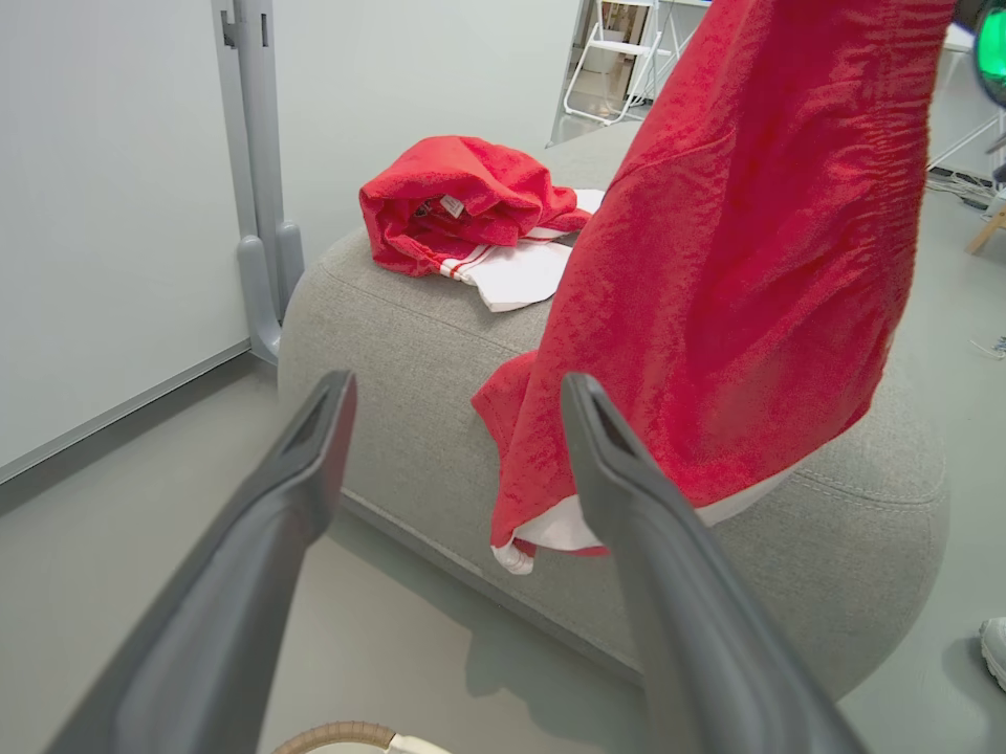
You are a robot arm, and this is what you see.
Prompt: Grasp planning: width of the red cloth at x=491, y=184?
Response: ~9.7 centimetres

Prompt: I'd like the distance from the camera to the red cloth at x=491, y=184.
Response: ~39.9 centimetres

Prompt: Depth reading at the grey seat at x=832, y=546?
Response: ~31.3 centimetres

Prompt: I need the actual distance from the red cloth at x=491, y=184 to the grey seat at x=832, y=546, not the on-screen one.
Response: ~34.0 centimetres

Prompt: What does the red cloth at x=491, y=184 measure lengthwise?
Response: ~16.6 centimetres

